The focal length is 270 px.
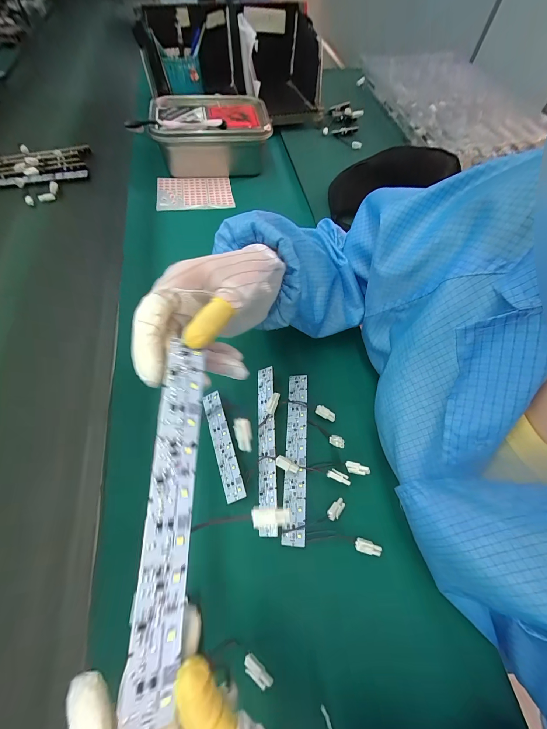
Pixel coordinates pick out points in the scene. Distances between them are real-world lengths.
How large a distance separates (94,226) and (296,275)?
0.59 meters

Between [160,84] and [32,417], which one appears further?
[160,84]

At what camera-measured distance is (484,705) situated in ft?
0.74

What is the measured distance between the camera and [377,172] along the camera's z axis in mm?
527

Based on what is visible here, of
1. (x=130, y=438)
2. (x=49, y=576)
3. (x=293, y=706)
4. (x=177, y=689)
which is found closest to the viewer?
(x=177, y=689)

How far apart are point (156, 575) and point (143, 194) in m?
0.69

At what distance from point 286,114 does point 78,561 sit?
3.272ft

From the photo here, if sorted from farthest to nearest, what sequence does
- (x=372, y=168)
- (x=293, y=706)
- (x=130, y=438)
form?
(x=372, y=168) > (x=130, y=438) > (x=293, y=706)

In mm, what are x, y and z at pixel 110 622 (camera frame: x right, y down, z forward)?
(-144, 227, 241)

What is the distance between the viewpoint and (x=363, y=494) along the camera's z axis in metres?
0.31

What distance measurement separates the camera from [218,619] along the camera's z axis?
10.11 inches

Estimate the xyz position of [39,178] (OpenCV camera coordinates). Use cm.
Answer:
(-46.9, -37.3, 55.2)

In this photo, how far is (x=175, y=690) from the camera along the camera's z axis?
129 millimetres

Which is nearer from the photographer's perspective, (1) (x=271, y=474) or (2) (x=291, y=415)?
(1) (x=271, y=474)

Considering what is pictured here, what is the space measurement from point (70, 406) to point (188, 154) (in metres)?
0.52

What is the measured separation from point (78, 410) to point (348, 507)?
0.47 m

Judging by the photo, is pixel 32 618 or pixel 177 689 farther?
pixel 32 618

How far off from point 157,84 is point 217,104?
153mm

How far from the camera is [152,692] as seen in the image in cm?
12.6

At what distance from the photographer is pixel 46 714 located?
0.966 ft

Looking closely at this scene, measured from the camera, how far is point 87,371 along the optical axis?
0.48 meters

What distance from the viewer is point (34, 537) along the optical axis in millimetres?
418

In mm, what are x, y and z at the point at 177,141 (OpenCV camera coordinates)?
(-181, -418, 515)
